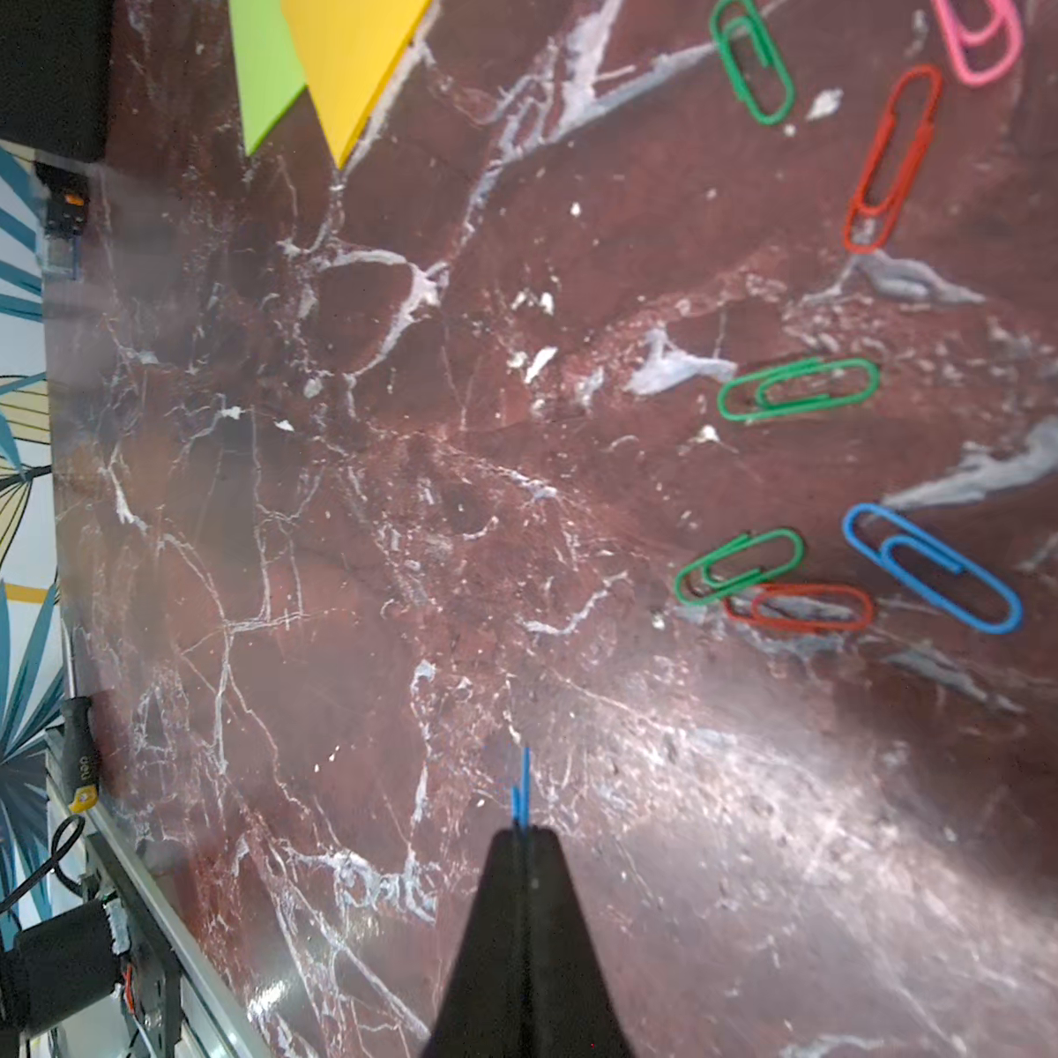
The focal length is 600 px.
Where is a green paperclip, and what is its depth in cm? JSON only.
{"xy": [742, 541], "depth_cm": 12.5}
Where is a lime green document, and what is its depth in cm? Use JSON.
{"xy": [266, 63], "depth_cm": 24.5}
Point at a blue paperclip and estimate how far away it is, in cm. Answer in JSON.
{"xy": [913, 538], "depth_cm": 10.5}
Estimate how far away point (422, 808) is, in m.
0.21
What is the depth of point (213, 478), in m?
0.31
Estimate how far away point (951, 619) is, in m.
0.10
